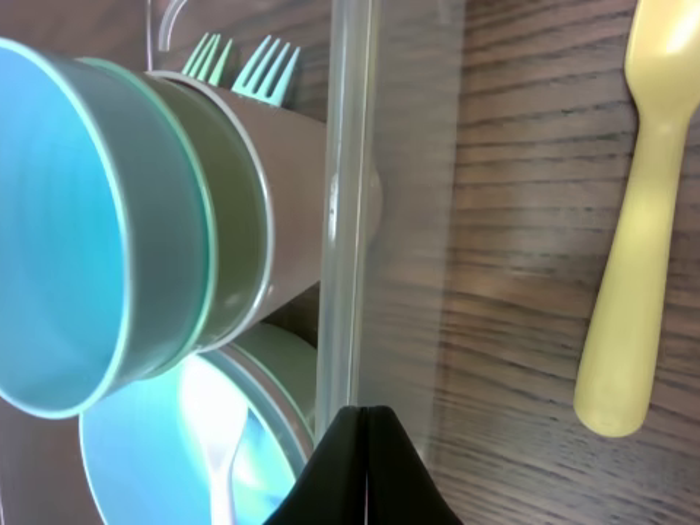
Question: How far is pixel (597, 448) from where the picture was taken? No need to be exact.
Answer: 17 centimetres.

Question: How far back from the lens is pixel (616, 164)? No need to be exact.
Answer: 15 centimetres.

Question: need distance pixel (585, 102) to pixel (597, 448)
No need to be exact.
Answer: 12 centimetres.

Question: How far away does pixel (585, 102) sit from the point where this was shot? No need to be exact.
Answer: 15 centimetres.

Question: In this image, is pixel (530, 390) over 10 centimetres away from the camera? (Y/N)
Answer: Y.

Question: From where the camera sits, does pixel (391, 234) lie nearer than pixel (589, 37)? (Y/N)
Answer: N.

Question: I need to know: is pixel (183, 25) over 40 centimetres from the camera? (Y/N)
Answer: N.

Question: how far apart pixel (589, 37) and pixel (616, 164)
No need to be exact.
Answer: 4 centimetres.

